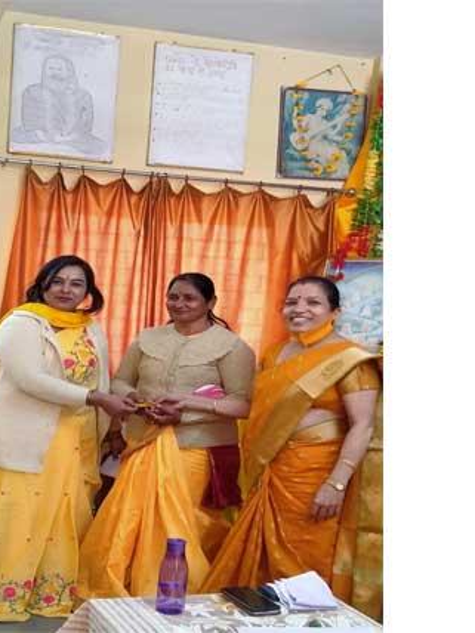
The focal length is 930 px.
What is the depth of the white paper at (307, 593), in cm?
187.7
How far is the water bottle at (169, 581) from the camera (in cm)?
185.8
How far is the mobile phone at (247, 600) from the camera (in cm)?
184.5
